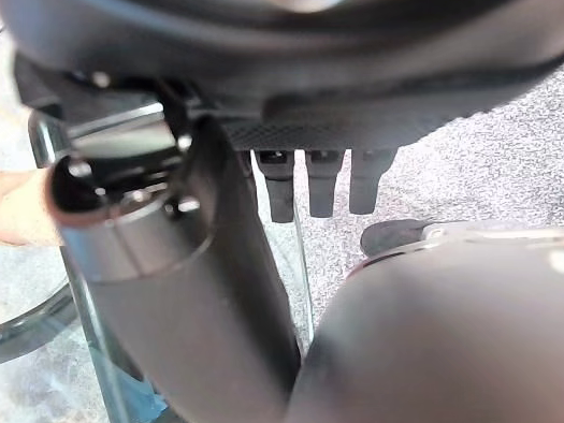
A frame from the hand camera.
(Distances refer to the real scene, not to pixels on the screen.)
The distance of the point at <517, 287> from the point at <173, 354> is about 93 mm.
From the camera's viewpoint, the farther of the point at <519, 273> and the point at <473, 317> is the point at <519, 273>.
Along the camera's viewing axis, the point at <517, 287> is 90 mm out.
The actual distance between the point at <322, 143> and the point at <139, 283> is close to 49 mm.
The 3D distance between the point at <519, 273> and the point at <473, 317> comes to 41 mm.
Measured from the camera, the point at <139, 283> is 52 mm away.
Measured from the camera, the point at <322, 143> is 76 mm away.
